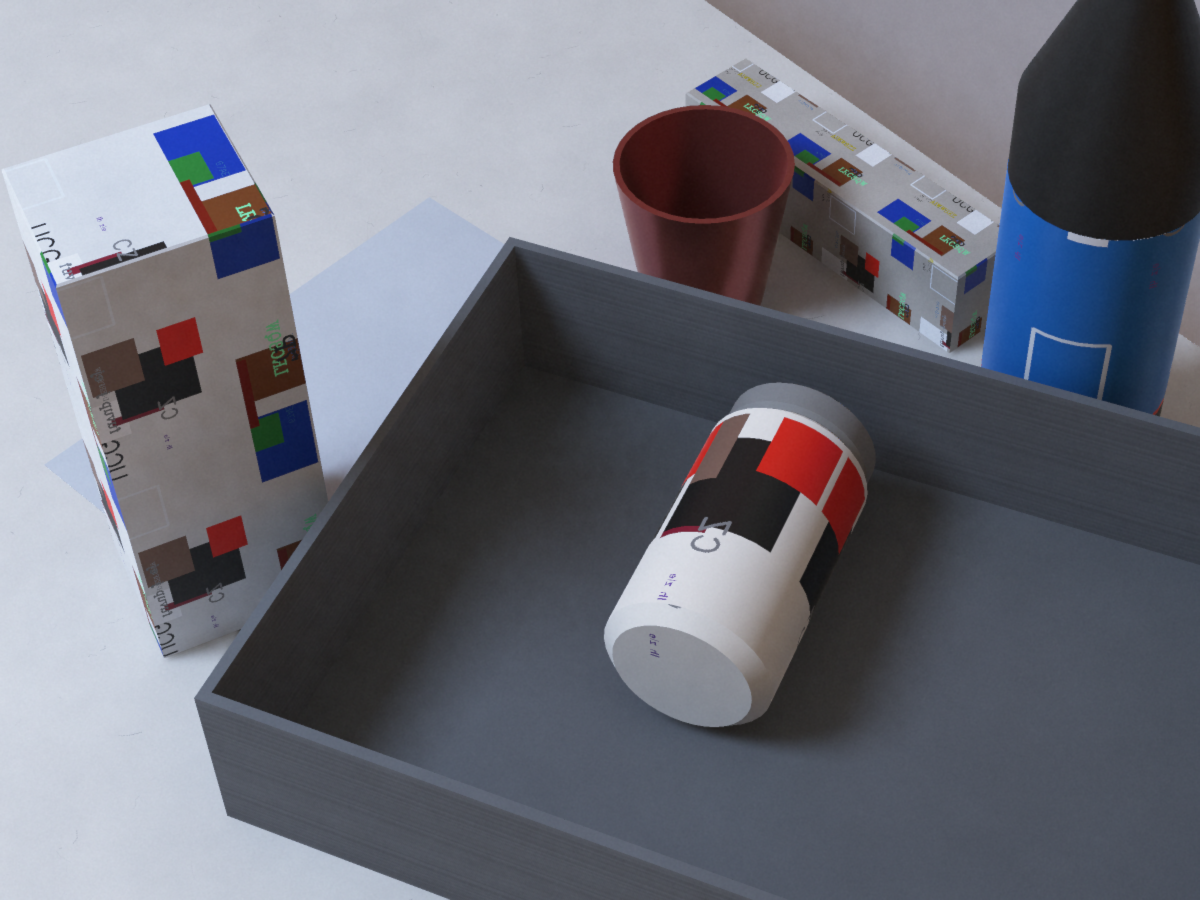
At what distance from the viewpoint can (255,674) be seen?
81.9 centimetres

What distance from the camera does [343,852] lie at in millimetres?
824

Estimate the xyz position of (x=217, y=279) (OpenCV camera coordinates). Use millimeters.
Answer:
(-132, -59, 771)

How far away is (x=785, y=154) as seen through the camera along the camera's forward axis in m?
0.974

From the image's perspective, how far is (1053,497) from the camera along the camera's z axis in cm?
91.3

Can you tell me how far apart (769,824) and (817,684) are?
6.7cm

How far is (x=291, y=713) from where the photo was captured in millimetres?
860

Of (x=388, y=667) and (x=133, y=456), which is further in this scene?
(x=388, y=667)

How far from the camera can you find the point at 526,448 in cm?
96.0

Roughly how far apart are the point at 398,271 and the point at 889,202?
23.0 centimetres

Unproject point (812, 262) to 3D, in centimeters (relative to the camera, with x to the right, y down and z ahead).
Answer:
(9.9, -8.7, 103.8)

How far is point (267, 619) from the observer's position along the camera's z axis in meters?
0.815

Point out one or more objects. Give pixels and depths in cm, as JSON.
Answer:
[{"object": "box", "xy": [177, 363], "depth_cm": 78.9}]

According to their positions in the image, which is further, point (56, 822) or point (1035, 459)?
point (1035, 459)

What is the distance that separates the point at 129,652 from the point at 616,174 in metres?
0.290

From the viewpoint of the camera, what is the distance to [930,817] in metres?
0.828

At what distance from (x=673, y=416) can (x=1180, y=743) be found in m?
0.258

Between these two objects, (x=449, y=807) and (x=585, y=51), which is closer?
(x=449, y=807)
